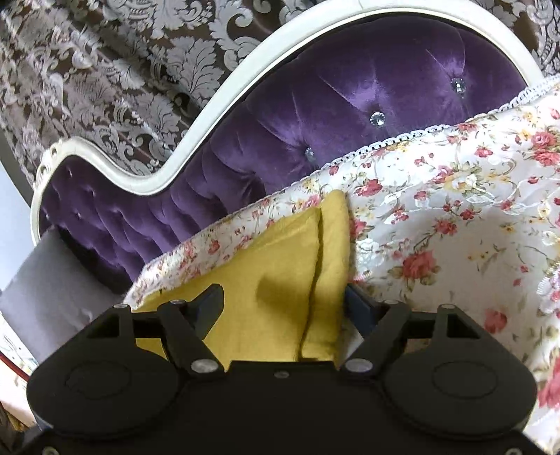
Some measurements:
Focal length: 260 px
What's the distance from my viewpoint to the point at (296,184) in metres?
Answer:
0.314 m
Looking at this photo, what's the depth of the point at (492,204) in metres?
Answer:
0.133 m
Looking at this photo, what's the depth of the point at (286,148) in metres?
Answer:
0.316 m
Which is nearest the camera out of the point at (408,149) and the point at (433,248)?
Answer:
The point at (433,248)
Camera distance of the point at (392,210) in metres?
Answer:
0.187 m
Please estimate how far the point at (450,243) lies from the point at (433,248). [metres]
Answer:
0.012 m
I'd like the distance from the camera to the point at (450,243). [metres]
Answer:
0.138 m
